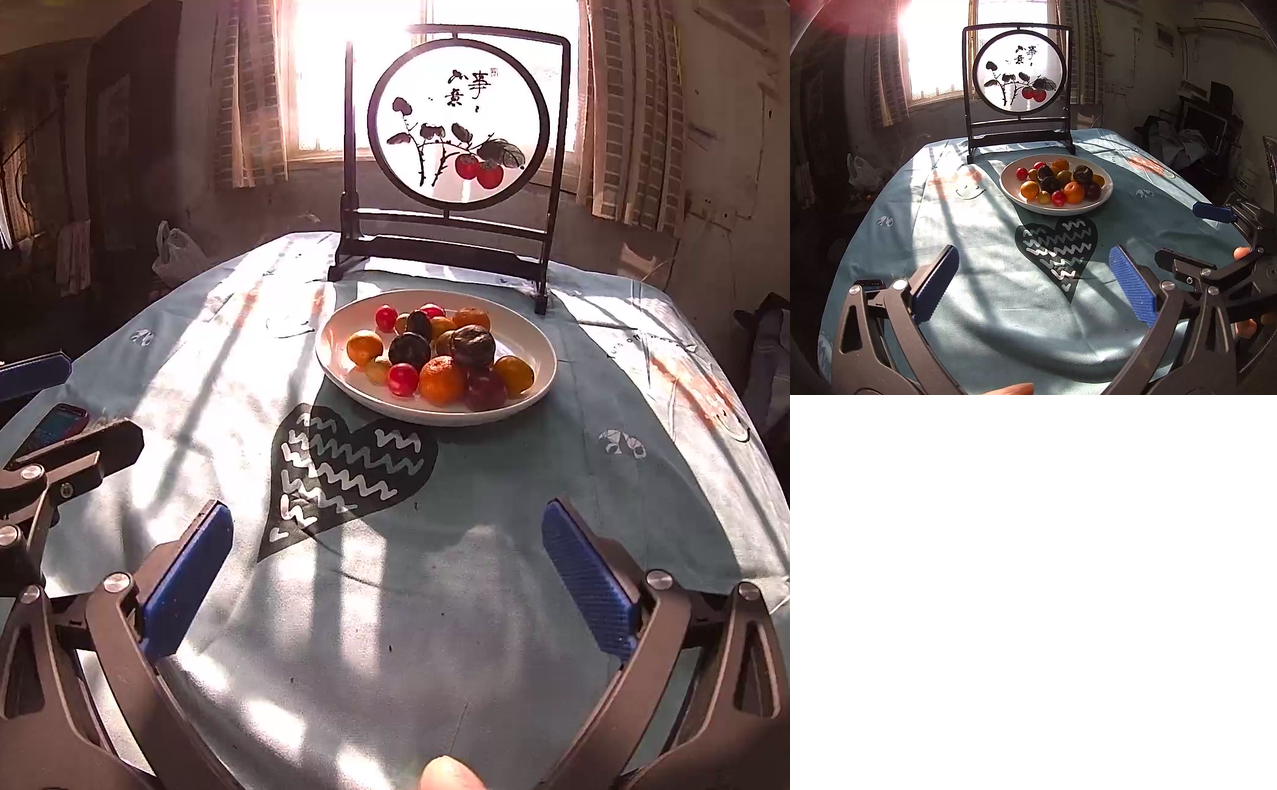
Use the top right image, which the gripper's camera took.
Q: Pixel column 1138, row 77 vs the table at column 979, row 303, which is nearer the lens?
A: The table at column 979, row 303 is the nearer one.
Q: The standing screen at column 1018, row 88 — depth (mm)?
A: Somewhere near 540 millimeters.
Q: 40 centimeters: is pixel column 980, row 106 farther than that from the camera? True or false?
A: true
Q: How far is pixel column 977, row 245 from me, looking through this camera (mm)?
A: Somewhere near 295 millimeters.
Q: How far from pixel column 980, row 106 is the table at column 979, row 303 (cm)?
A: Approximately 115.1 centimeters.
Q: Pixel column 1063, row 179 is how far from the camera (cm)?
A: Its depth is about 41.3 centimeters.
